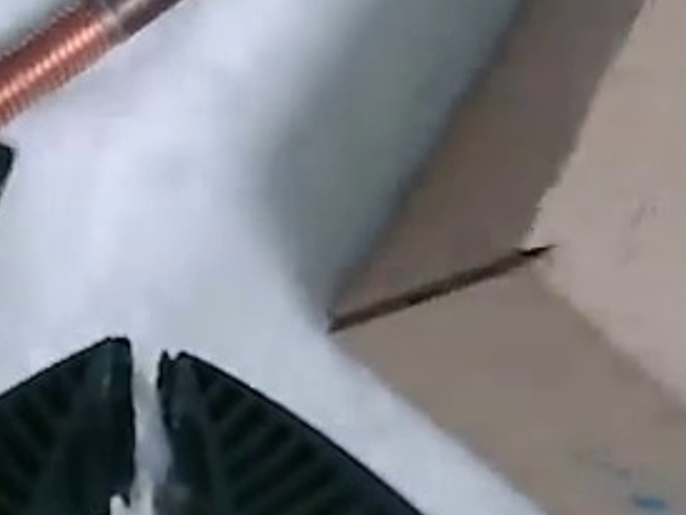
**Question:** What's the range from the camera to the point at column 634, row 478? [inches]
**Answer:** 6.8 in

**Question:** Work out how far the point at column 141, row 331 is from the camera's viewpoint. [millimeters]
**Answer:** 169 mm

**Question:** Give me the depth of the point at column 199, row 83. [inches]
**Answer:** 7.2 in

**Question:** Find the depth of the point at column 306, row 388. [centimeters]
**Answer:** 18.1 cm

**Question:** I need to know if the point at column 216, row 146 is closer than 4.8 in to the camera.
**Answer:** No

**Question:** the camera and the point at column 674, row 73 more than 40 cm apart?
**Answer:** No

